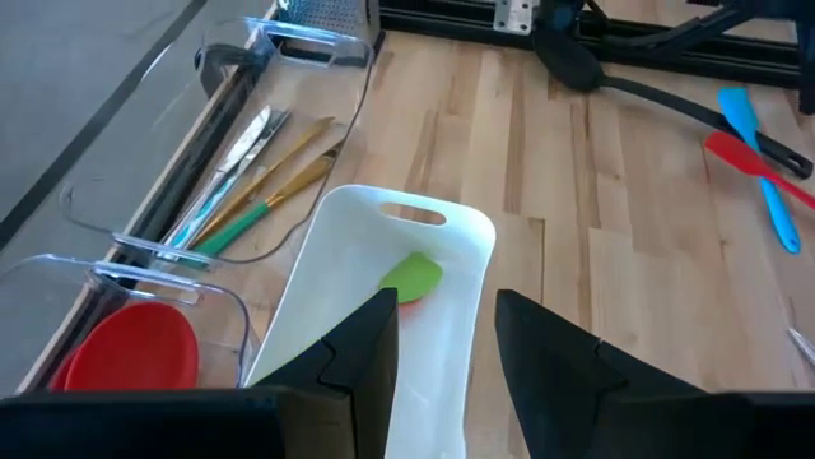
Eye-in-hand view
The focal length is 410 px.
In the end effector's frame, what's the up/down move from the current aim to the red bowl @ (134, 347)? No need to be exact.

down 0.11 m

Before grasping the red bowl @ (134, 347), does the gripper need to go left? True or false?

true

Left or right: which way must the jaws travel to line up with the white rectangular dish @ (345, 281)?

left

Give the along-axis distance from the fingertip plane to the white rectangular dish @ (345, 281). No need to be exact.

0.24 m

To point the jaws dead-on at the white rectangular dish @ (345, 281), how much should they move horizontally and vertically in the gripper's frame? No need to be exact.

left 0.07 m and down 0.11 m

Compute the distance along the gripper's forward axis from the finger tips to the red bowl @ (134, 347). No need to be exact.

0.13 m

